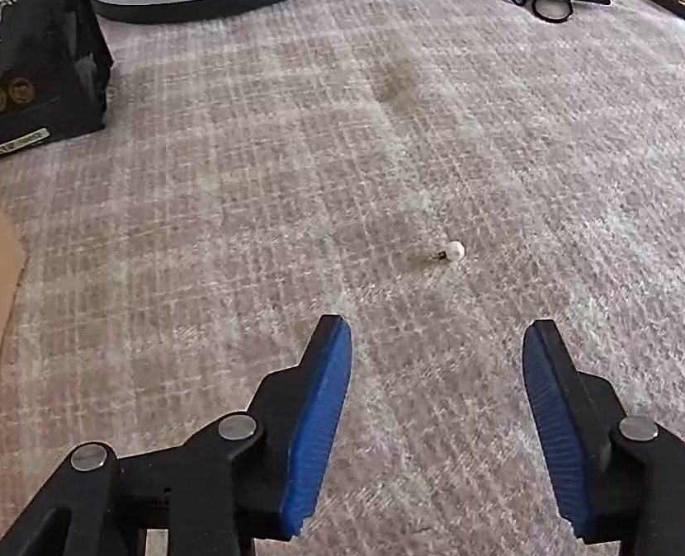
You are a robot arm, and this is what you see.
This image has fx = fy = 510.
the spot at pixel [669, 380]–the small white pearl bead at [454, 250] distance (metres): 0.111
the small white pearl bead at [454, 250] distance to camera (metres): 0.217
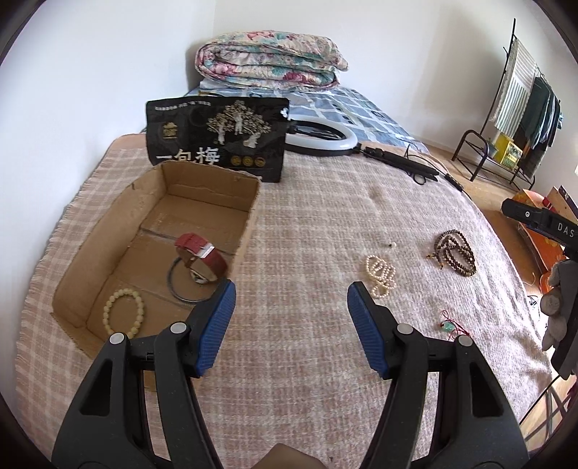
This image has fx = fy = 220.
the red-strap watch at [202, 258]–the cardboard box at [249, 224] distance (metres): 0.064
the cardboard box at [249, 224] distance to camera (metres): 0.235
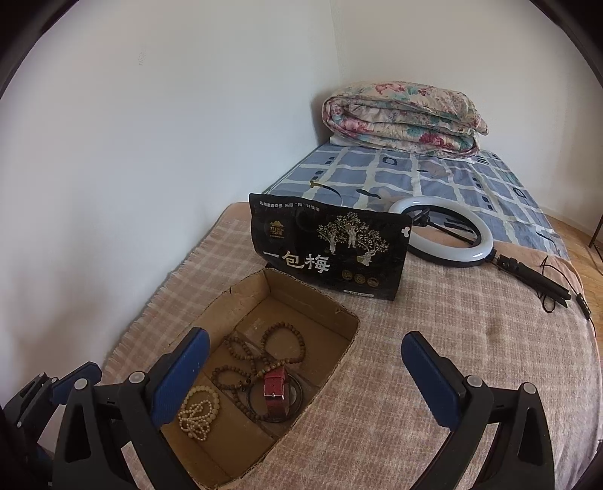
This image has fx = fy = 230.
the spot at pixel [326, 403]–the black snack bag at [328, 249] distance (metres): 0.209
the black snack bag at [328, 249] distance to camera (metres): 0.332
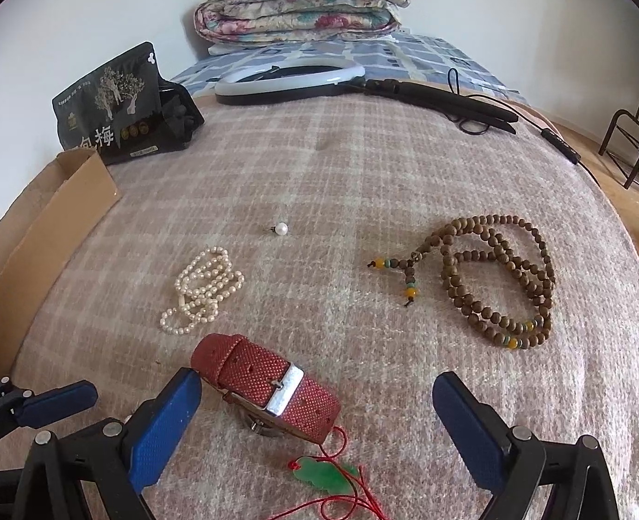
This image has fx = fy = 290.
the red watch at [267, 385]–the blanket at [360, 161] distance (metres): 0.211
the blanket at [360, 161] distance to camera (metres): 0.243
